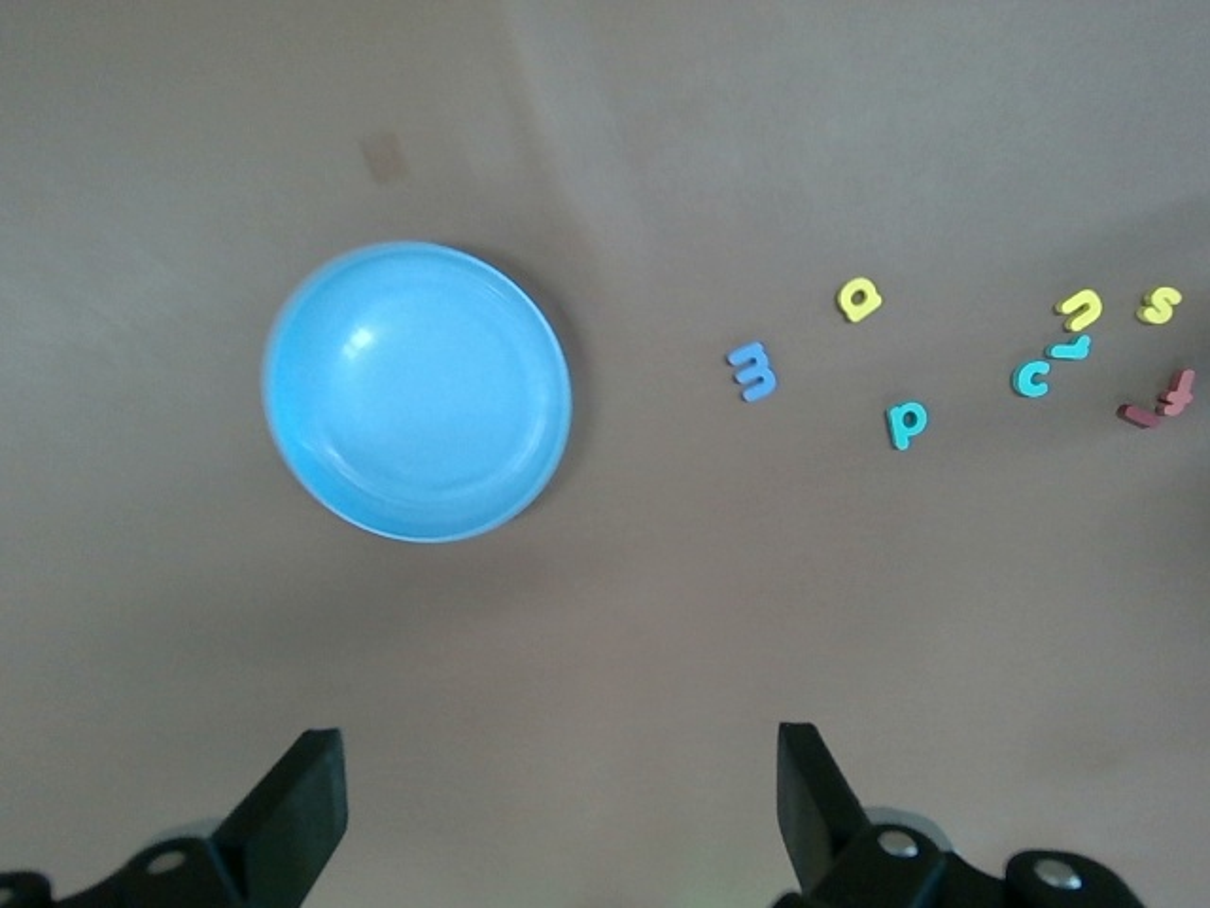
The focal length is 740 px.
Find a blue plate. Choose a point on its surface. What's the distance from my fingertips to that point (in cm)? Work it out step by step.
Where the fingertips would meet: pixel (565, 739), depth ≈ 16.4 cm
Blue plate: pixel (418, 386), depth ≈ 49.7 cm
Ahead = object depth - fingertip depth = 49.7 - 16.4 = 33.3 cm
Right of the fingertips ≈ -12.0 cm
Down from the fingertips ≈ -11.3 cm
Distance = √(ahead² + right² + down²) = √(33.3² + (-12.0)² + (-11.3)²) = 37.2 cm
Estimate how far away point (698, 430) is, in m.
0.514
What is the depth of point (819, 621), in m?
0.554
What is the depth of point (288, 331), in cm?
47.0
